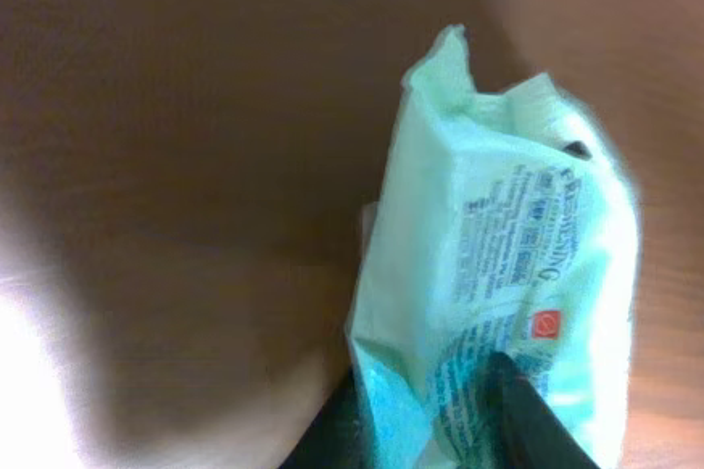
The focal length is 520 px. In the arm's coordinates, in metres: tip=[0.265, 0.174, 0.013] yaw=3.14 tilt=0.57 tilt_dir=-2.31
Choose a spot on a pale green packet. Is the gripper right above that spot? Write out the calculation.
Pale green packet: pixel (498, 269)
Going straight down, the gripper lands at: (419, 404)
Gap right in the image: about 0.007 m
Gap up in the image: about 0.026 m
Image right, in the arm's axes = (cos(yaw), sin(yaw)) = (cos(3.14), sin(3.14)) = (-1.000, 0.002)
Image up, in the arm's axes = (-sin(yaw), cos(yaw)) = (-0.002, -1.000)
Move = gap right * image right + gap up * image up = 0.007 * (-1.000, 0.002) + 0.026 * (-0.002, -1.000) = (-0.007, -0.026) m
Goal = tip + move = (0.265, 0.174) + (-0.007, -0.026) = (0.258, 0.148) m
Distance to move = sqrt((-0.007)^2 + (-0.026)^2) = 0.027 m
Lined up (within 0.02 m)? 0.027 >= 0.02, so no
